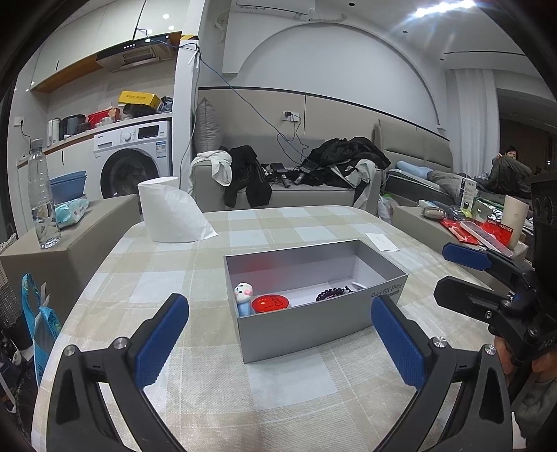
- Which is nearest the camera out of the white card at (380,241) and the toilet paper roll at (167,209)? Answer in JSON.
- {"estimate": "toilet paper roll"}
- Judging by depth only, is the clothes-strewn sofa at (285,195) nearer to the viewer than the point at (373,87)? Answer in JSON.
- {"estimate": true}
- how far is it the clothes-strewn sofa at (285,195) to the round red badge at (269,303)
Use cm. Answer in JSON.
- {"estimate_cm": 110.1}
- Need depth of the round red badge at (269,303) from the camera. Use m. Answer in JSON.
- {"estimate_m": 0.231}
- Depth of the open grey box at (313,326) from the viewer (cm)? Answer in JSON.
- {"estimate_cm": 17.3}
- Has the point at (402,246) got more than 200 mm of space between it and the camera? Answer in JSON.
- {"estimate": true}
